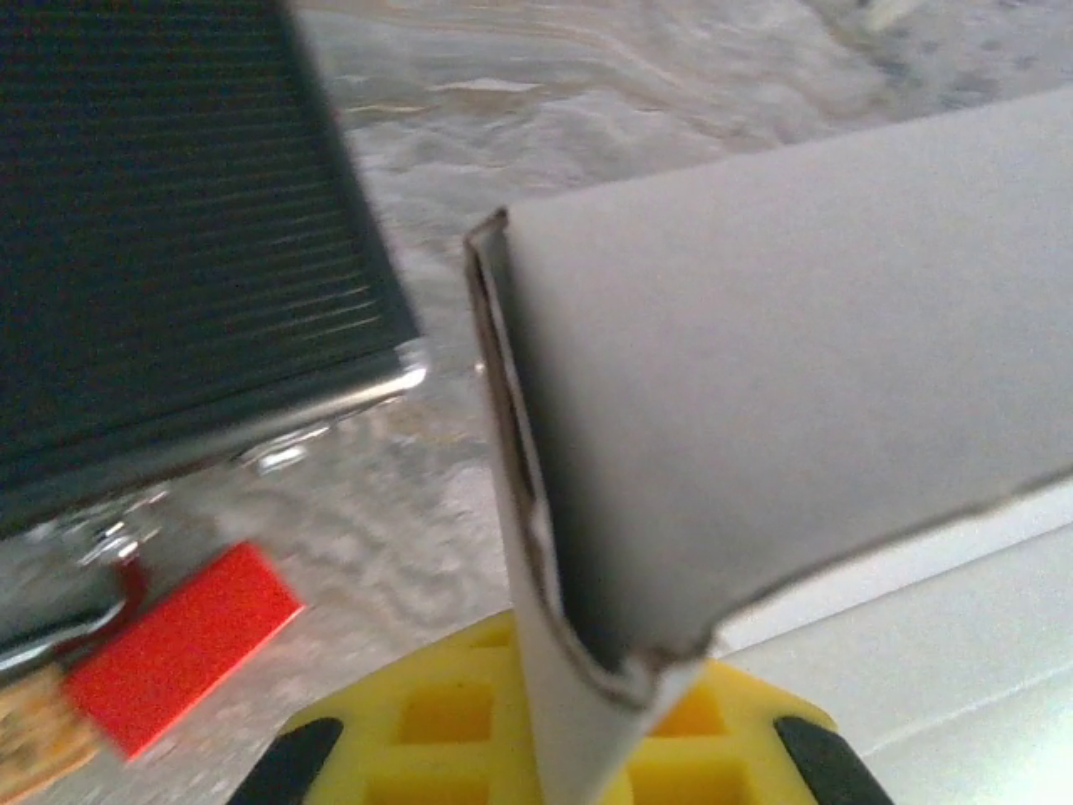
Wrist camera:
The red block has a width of 0.030 metres.
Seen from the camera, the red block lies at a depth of 0.189 metres.
